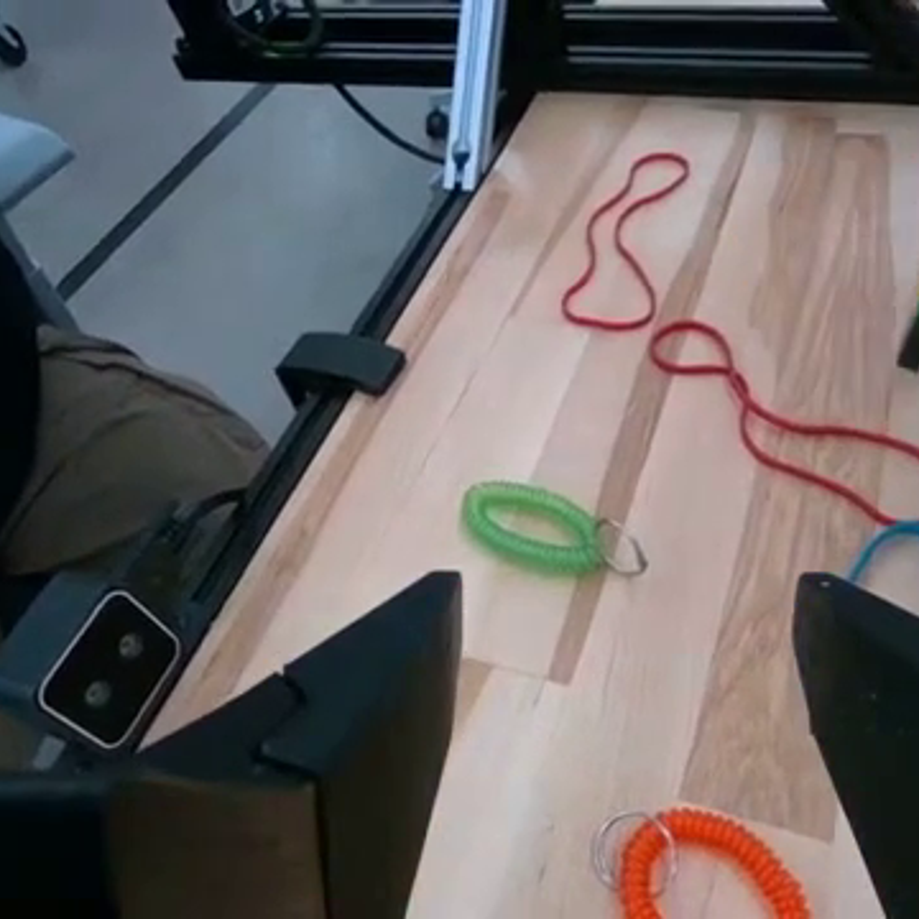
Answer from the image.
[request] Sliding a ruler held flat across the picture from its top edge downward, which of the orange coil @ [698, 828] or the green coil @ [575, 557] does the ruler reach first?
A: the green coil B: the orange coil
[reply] A: the green coil
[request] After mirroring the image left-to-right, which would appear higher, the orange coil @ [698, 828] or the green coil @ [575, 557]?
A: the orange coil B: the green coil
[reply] B: the green coil
